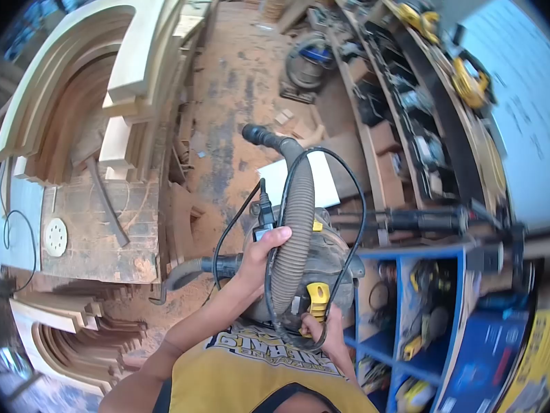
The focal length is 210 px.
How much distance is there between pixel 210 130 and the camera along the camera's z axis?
4.700 feet

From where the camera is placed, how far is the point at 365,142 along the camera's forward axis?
3.331ft

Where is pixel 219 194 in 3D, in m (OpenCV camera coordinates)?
(-0.376, -0.080, 1.400)

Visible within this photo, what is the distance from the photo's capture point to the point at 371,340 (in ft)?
2.40

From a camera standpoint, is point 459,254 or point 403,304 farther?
point 403,304

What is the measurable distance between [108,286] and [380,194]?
1.40m

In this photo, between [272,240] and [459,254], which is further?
[459,254]

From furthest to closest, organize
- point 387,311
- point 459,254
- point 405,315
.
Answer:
point 387,311, point 405,315, point 459,254

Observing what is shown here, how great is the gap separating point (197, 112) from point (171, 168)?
62.8 centimetres

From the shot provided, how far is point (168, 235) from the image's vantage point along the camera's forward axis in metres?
0.80

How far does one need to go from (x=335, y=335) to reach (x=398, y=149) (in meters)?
0.85

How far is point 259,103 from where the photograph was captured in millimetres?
1612

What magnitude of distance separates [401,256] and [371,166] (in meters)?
0.55

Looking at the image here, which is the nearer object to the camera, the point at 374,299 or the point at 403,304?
the point at 403,304

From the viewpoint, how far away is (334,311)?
0.35 metres

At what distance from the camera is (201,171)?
1.36 metres

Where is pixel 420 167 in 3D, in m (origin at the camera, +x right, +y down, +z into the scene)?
(0.552, -0.156, 0.661)

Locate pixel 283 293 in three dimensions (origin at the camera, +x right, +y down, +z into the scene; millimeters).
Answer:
(12, 120, 276)

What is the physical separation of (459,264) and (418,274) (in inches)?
7.94

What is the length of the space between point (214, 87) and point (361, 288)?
5.665ft

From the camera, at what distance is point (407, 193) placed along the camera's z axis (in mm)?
849

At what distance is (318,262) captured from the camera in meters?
0.41

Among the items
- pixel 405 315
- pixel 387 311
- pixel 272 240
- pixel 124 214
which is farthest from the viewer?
pixel 387 311
